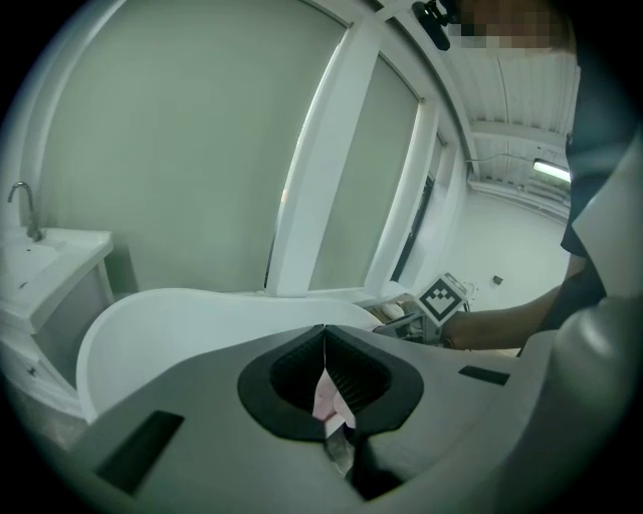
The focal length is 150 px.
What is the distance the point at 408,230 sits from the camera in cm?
133.0

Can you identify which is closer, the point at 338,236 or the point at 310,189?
the point at 310,189

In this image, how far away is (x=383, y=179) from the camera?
118.9cm

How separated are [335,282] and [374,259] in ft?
1.653

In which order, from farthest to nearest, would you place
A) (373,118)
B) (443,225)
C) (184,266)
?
(443,225), (373,118), (184,266)

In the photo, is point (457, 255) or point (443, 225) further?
point (457, 255)

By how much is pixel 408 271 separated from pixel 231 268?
2.189 metres

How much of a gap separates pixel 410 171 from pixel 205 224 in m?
1.696

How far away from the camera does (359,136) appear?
3.003 ft

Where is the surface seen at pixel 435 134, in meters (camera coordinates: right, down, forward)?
(1.142, -1.211, 1.084)

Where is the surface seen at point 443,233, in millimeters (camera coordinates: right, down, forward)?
(1918, -319, 2032)

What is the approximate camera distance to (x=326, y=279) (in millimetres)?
1263

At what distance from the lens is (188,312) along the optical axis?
0.525 metres

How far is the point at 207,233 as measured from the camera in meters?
0.680

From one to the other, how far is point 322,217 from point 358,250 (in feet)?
2.095

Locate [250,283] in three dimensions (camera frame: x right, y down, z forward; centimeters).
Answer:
(-46.5, 19.6, 92.5)

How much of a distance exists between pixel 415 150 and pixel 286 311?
1812mm

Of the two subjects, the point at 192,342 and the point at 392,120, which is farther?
the point at 392,120

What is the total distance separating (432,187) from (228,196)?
2.448 meters

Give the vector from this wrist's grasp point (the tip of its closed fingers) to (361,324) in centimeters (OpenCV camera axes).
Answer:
(26.0, 44.1, 87.1)

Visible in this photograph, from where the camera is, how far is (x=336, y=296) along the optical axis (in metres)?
1.270

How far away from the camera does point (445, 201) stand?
1.700m

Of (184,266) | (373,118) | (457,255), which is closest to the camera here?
(184,266)

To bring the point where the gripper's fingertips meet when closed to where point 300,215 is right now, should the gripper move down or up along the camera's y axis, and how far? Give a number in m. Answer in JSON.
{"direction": "up", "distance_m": 0.248}

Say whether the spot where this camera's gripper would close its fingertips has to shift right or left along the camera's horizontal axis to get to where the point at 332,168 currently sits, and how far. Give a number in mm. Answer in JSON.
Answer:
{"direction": "right", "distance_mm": 43}

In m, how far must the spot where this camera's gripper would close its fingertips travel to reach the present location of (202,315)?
0.772

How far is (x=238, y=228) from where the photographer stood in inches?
30.14
